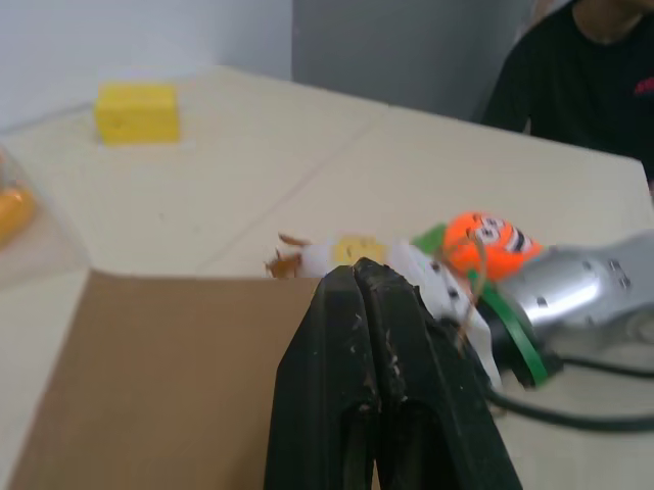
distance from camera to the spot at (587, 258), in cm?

About 23.4 cm.

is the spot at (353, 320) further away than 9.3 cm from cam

Nope.

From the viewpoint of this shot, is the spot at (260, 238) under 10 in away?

Nope.

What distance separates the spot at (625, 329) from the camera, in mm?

About 228 mm.

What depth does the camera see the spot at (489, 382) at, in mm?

About 212 mm.

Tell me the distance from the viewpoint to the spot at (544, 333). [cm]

About 21.6 cm.

